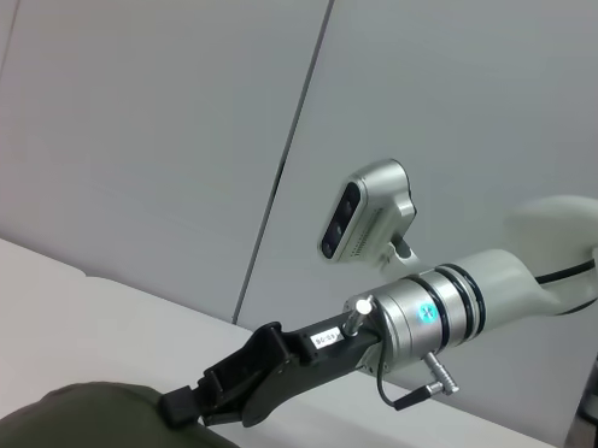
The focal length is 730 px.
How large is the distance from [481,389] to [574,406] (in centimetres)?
9.5

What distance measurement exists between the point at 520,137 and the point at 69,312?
0.485m

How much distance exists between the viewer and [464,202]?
776 millimetres

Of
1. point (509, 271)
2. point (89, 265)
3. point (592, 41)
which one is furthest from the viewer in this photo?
point (89, 265)

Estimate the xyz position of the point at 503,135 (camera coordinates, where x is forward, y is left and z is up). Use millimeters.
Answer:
(761, -211, 92)

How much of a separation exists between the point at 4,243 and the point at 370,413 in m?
0.491

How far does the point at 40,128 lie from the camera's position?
0.891 m

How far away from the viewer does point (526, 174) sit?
2.492 feet

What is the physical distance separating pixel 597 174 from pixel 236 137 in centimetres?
38.3

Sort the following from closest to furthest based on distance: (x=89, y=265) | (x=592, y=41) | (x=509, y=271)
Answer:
(x=509, y=271), (x=592, y=41), (x=89, y=265)

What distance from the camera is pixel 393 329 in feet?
1.553

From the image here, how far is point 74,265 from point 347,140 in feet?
1.198

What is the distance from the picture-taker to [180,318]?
80.6 centimetres

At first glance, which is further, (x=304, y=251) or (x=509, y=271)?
(x=304, y=251)

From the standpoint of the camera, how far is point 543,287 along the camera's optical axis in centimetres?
52.6

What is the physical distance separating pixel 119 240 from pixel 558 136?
50.4 centimetres

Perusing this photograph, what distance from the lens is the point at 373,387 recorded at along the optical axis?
0.776 metres

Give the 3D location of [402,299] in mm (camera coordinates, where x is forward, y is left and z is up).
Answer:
(487, -68, -50)

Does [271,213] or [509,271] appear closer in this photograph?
[509,271]

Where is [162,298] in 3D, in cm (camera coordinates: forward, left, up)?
(86.4, 16.1, -8.7)

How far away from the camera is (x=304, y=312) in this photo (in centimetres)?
82.6

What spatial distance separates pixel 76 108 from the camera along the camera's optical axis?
87.7cm
